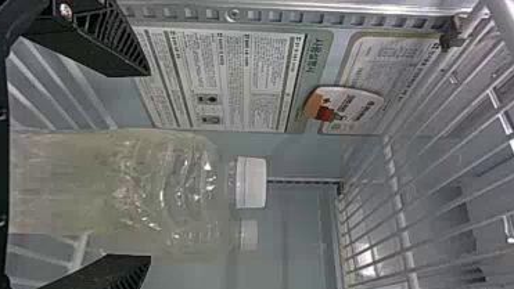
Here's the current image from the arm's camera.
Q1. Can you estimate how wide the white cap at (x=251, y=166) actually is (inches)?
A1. About 0.6 in across.

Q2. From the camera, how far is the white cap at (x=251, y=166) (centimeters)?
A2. About 17.3 cm.

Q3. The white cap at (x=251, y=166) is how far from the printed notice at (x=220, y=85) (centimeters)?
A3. Roughly 12.0 cm in a straight line.

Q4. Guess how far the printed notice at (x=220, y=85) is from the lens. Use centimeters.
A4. It's roughly 26.5 cm from the lens.

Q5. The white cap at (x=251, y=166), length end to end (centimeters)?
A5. 2.9 cm, roughly.

